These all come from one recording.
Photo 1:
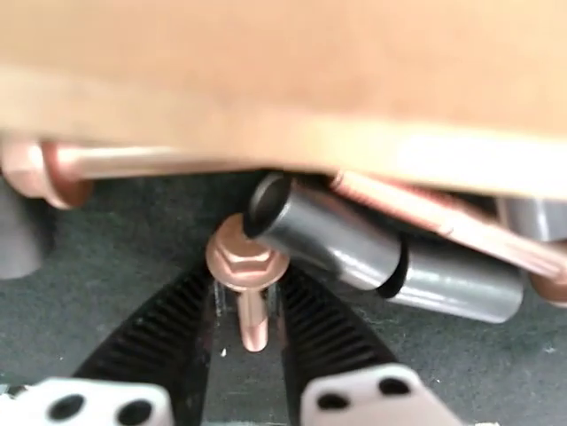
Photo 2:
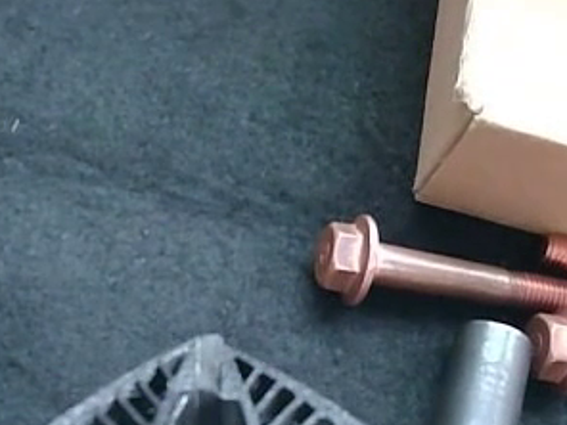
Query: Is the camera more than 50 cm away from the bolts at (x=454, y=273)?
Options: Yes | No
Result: No
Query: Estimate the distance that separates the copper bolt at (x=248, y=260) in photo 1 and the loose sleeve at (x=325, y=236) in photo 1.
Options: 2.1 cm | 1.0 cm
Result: 2.1 cm
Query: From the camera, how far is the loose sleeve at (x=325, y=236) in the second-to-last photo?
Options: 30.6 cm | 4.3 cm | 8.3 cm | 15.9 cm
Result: 8.3 cm
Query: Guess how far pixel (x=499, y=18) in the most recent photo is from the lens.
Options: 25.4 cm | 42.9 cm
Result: 25.4 cm
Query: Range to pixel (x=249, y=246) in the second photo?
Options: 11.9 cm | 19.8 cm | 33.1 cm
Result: 19.8 cm
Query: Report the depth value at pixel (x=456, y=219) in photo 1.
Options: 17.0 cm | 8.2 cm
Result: 8.2 cm
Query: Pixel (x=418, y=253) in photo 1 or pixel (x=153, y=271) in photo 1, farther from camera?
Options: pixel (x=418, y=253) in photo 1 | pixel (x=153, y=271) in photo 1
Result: pixel (x=153, y=271) in photo 1
